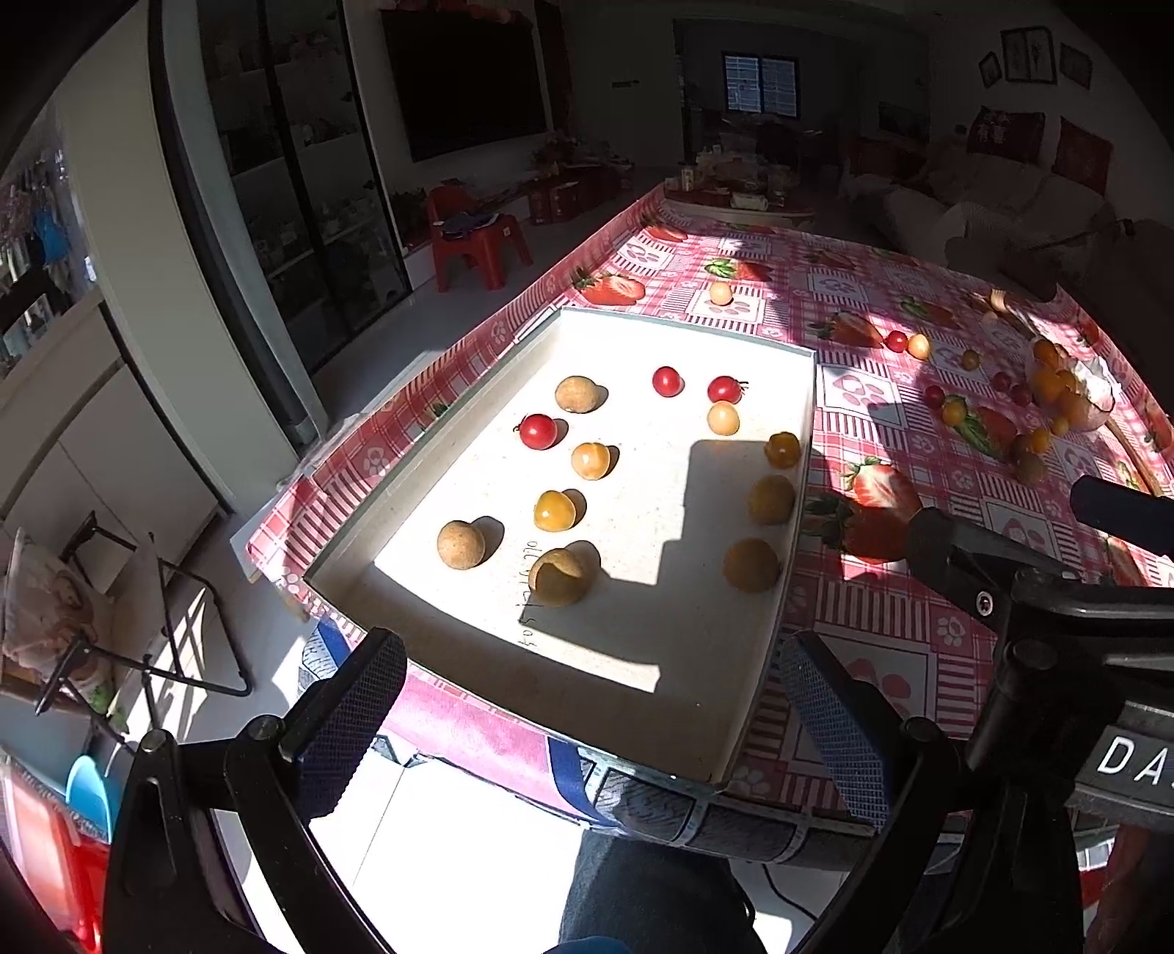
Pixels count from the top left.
Teleop here, how wide is the brown round fruit at (458, 541) so I can set the jaws?
A. 2.4cm
B. 4.1cm
C. 11.7cm
D. 6.9cm
A. 2.4cm
How much distance separates the camera from the brown round fruit at (458, 541)?
A. 40.2cm
B. 20.9cm
C. 77.3cm
B. 20.9cm
What's the spatial distance between the brown round fruit at (458, 541) and the white tray at (650, 671)?
A. 6.9cm
B. 10.6cm
B. 10.6cm
What's the depth to the white tray?
A. 9.0cm
B. 36.4cm
C. 73.2cm
D. 18.1cm
D. 18.1cm
